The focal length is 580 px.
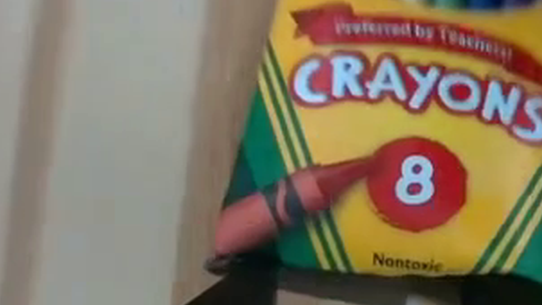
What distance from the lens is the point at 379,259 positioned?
95 millimetres

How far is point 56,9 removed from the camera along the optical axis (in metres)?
0.158

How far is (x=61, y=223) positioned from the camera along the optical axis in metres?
0.153

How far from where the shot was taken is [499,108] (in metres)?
0.099

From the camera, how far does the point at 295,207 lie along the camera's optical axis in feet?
0.324

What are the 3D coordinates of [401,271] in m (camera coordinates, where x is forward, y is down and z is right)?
(0.094, 0.020, 0.022)

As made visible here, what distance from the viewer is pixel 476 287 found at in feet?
0.302

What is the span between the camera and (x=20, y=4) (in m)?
0.158

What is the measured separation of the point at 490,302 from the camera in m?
0.086

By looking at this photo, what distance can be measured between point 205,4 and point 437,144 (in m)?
0.083

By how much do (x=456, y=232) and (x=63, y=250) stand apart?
103mm

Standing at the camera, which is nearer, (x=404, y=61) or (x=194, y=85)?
(x=404, y=61)

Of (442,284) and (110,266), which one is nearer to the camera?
(442,284)

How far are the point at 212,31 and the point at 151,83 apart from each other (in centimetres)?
2.1

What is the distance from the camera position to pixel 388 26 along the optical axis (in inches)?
4.09

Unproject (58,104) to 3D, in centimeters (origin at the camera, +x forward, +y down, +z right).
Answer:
(15.6, -1.2, -5.5)

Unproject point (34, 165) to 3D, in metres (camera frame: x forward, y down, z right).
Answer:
(0.155, 0.004, -0.061)

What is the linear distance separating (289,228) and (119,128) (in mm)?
73
